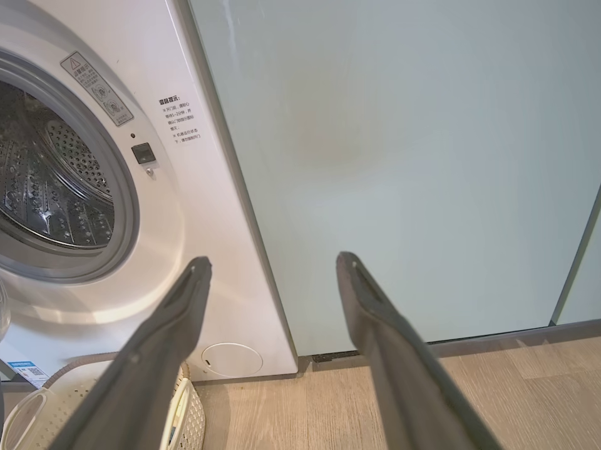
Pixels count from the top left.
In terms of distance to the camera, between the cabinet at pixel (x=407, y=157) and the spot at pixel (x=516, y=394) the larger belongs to the spot at pixel (x=516, y=394).
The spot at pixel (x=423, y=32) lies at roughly 26.9 centimetres from the camera.
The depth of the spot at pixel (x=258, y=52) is 27.1 centimetres.
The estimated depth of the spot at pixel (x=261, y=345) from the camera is 51.1 centimetres.
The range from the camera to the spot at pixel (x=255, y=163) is 32.9 centimetres.
